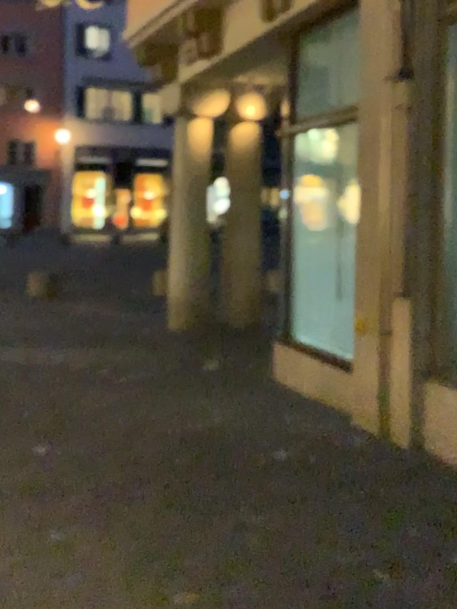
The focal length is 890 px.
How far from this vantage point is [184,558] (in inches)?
138

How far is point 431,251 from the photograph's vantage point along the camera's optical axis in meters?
5.01

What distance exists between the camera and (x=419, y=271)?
5.02 meters

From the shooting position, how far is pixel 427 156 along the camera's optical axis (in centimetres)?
497

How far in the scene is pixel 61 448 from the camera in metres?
5.06

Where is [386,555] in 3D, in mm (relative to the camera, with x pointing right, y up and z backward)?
(594, -944, -3557)

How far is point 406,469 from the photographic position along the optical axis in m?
4.76

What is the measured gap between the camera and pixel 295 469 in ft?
15.5

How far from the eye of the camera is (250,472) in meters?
4.65

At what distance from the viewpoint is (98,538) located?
369 centimetres
